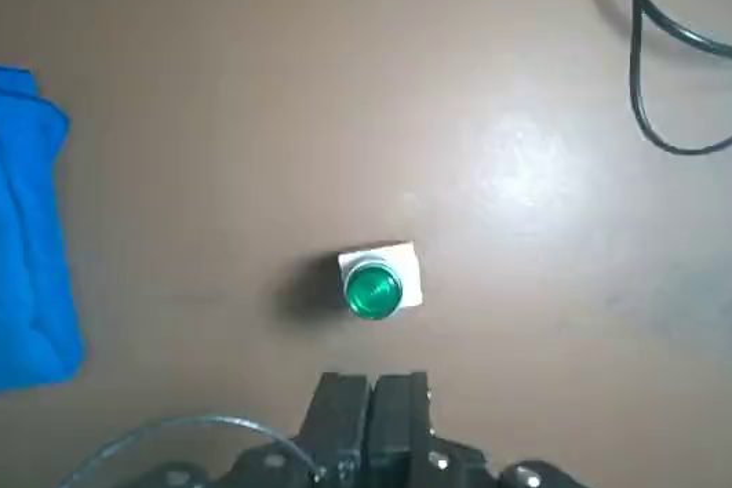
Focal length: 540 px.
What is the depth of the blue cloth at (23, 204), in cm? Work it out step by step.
Actual span: about 17.5 cm
Opposite edges: (23, 69), (23, 388)
Span in the image = 388 - 69 = 319 px
Depth = focal length * actual span / span in the image = 540 * 17.5 / 319 = 29.6 cm
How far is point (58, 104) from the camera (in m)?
0.298
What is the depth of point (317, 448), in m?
0.109
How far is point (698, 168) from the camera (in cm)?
29.7
